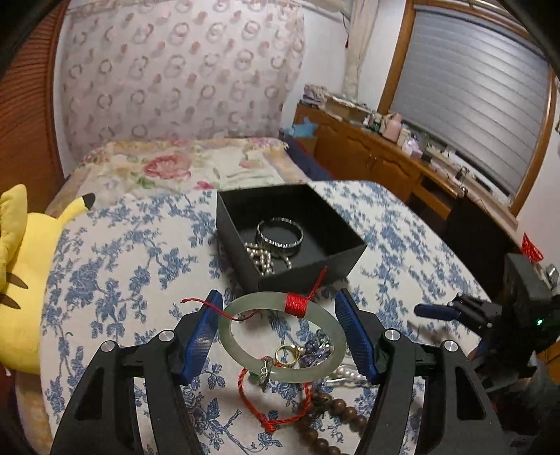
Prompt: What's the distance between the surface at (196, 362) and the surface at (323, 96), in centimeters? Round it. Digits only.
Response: 223

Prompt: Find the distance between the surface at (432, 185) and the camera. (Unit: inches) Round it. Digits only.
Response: 44

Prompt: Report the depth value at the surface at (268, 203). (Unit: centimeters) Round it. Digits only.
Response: 28

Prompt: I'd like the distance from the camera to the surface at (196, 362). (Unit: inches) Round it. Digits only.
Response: 3

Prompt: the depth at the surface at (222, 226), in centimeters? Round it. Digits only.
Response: 24

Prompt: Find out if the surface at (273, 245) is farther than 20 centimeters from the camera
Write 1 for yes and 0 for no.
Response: 1

